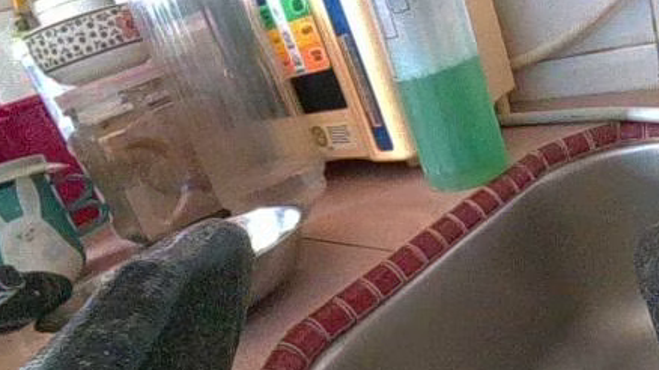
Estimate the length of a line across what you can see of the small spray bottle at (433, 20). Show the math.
Real span ≈ 5.3 cm
Opposite edges: (384, 36), (467, 11)
Span in pixels = √((467 − 384)² + (36 − 11)²) = 87 px
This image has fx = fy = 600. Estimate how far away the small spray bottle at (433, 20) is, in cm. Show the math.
Distance = focal length × real span ÷ span in pixels = 600 × 5.3 ÷ 87 = 36.6 cm
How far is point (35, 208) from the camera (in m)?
0.48
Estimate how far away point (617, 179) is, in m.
0.41
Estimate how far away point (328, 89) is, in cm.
46.1
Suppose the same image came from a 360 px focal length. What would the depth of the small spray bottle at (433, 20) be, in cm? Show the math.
Distance = focal length × real span ÷ span in pixels = 360 × 5.3 ÷ 87 = 21.9 cm
